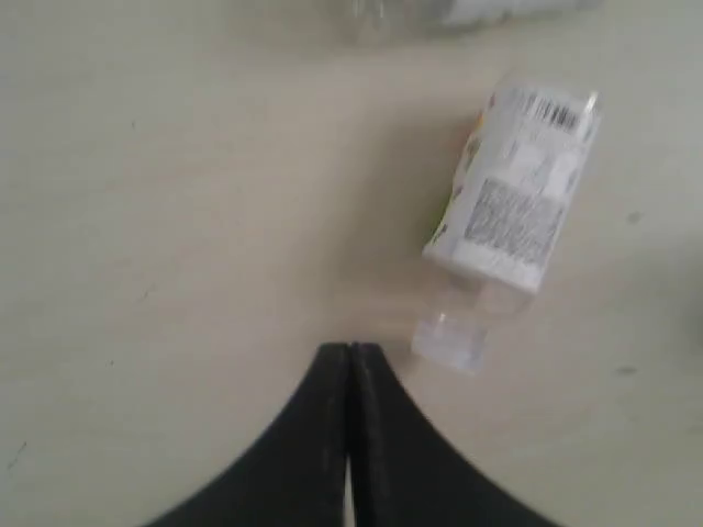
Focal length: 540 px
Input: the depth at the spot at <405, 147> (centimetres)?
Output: 35 cm
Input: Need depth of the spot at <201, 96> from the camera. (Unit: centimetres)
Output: 34 cm
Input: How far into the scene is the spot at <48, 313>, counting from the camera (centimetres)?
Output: 32 cm
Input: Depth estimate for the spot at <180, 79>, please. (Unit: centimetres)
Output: 34 cm
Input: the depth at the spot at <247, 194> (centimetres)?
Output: 34 cm
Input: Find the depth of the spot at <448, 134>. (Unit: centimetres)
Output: 35 cm
